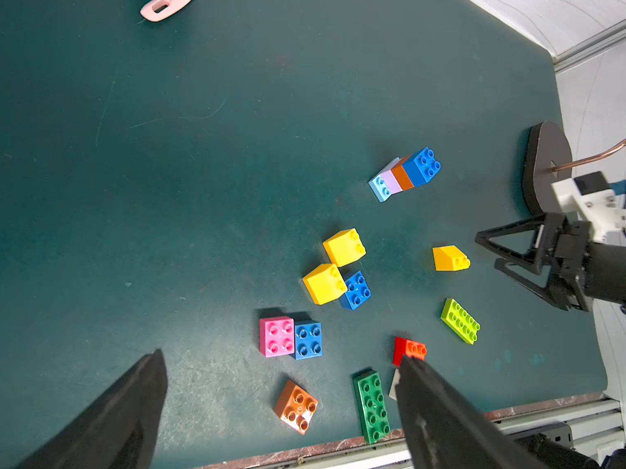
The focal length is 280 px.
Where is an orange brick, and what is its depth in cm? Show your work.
Position in the image: (296, 406)
Edge pixels: (280, 396), (311, 417)
Size in the image = sqrt((311 - 280)**2 + (417 - 396)**2) = 37 px
Real size ~ 3.7 cm
Depth = focal length * real size / size in the image = 280 * 3.7 / 37 = 28.0 cm
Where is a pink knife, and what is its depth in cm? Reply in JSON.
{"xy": [153, 6], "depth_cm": 28.1}
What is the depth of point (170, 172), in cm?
27.2
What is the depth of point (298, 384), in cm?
29.1
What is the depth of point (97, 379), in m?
0.227
